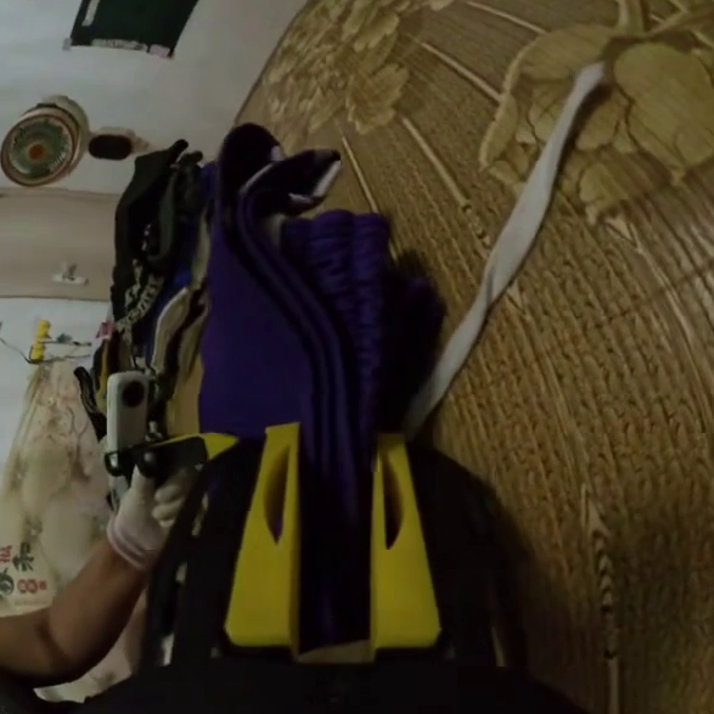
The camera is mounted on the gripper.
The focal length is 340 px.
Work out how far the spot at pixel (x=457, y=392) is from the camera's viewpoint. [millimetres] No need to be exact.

about 151 millimeters

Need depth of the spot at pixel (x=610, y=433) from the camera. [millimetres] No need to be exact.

about 96 millimeters

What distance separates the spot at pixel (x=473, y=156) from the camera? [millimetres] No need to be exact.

about 158 millimeters

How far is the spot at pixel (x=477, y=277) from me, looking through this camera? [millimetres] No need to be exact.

about 150 millimeters

